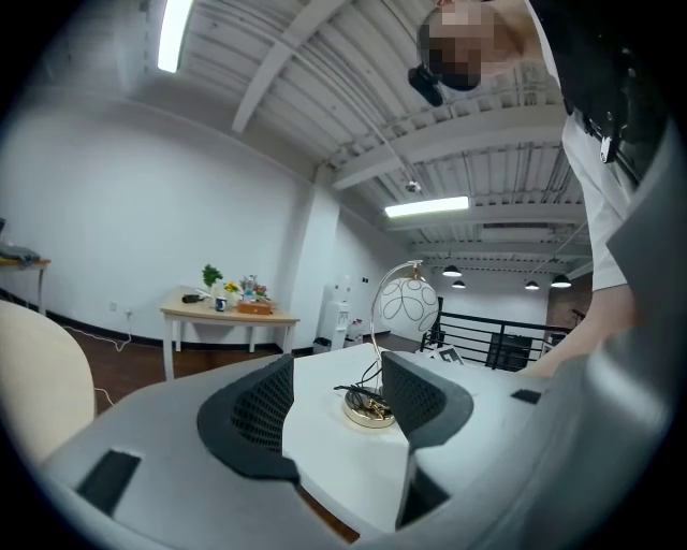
### From where this photo was taken, how far away is the lamp seen at [408, 301]?
1.0 ft.

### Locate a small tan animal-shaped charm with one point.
There isn't a small tan animal-shaped charm in this view.

